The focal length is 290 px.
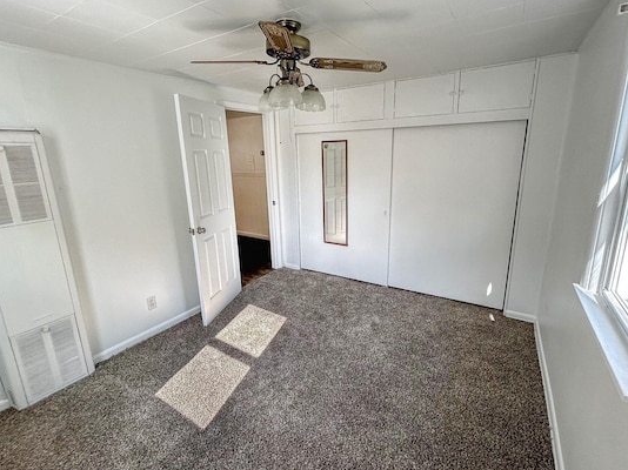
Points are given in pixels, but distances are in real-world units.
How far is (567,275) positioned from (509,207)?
103 centimetres

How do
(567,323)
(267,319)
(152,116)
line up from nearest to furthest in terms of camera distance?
(567,323)
(152,116)
(267,319)

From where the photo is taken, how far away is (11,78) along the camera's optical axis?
174 centimetres

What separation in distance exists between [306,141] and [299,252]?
4.68 ft

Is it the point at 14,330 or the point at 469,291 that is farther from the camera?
the point at 469,291

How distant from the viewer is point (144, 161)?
2396mm

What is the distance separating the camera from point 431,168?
2.88 meters

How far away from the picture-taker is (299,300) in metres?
3.18

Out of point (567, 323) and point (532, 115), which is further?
point (532, 115)

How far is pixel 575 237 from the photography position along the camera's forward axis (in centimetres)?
166

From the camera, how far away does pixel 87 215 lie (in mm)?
2137

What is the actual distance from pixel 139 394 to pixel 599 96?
3.18 meters

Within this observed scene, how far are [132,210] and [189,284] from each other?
89cm

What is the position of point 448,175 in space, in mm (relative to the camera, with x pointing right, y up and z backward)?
(1307, 581, -2816)

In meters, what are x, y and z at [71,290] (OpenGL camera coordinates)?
(-1.64, -0.37, -2.03)

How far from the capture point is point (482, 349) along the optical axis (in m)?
2.31

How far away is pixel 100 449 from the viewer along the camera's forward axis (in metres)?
1.63

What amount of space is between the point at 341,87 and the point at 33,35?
2399mm

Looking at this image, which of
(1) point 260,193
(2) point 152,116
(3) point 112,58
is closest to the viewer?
(3) point 112,58

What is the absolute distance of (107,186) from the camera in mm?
2212

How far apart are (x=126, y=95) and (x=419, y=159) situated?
2599 millimetres

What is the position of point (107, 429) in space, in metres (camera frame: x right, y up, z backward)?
(-1.18, -1.11, -1.75)

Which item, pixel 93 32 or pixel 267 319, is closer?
pixel 93 32
